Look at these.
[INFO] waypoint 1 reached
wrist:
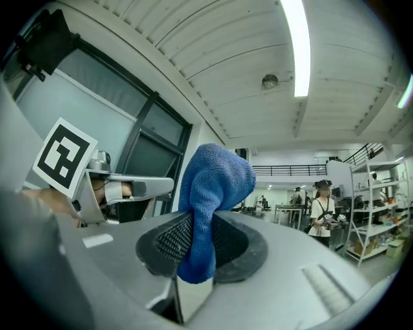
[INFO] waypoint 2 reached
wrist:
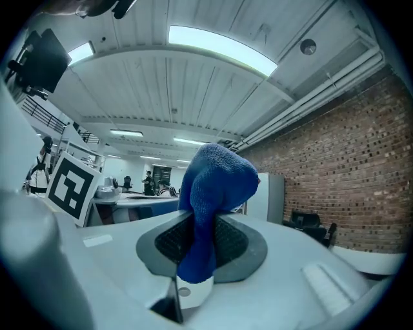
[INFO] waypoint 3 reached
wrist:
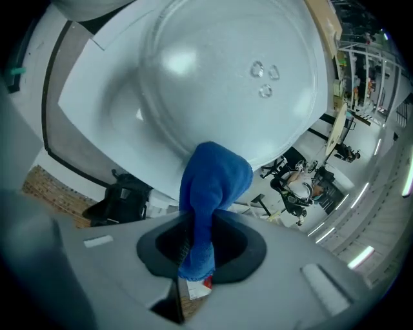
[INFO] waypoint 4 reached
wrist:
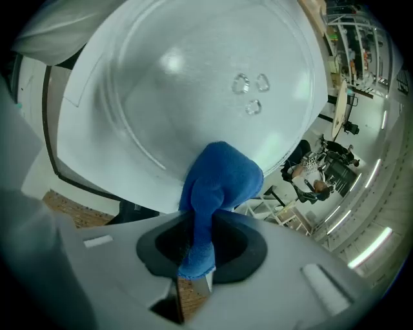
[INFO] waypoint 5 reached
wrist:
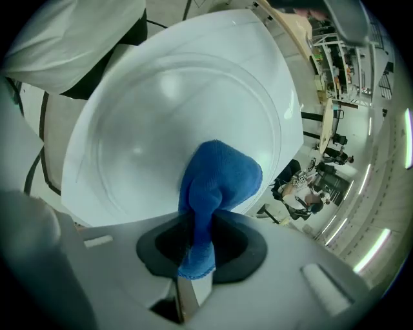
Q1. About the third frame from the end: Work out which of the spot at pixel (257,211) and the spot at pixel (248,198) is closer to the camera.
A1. Should be the spot at pixel (248,198).

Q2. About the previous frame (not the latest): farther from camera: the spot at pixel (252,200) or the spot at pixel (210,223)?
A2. Looks like the spot at pixel (252,200).

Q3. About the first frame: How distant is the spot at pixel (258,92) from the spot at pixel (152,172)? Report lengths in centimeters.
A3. Looks like 200.6cm.

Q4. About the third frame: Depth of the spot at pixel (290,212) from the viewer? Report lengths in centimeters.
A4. Somewhere near 110.5cm.

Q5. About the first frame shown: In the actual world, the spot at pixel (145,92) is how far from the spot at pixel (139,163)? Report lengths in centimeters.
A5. My estimate is 103.9cm.

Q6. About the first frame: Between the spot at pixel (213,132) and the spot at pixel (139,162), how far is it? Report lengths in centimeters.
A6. Roughly 152.1cm.

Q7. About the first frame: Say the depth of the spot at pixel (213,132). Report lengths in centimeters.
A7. Somewhere near 206.1cm.

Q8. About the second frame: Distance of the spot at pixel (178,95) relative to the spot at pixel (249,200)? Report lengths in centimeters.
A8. 239.1cm or so.

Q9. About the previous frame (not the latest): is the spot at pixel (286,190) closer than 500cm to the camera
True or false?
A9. true

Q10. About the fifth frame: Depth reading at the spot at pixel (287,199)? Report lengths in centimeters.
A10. The depth is 118.5cm.

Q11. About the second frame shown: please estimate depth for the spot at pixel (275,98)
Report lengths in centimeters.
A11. Somewhere near 136.1cm.

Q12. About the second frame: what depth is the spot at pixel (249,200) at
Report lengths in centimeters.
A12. Around 170.2cm.

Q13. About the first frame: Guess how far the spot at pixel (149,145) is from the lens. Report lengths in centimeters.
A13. That's 124.4cm.

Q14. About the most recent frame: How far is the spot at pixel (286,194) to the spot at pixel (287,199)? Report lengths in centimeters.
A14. I'd say 8.5cm.

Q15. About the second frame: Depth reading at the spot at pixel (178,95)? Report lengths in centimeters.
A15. 156.8cm, roughly.

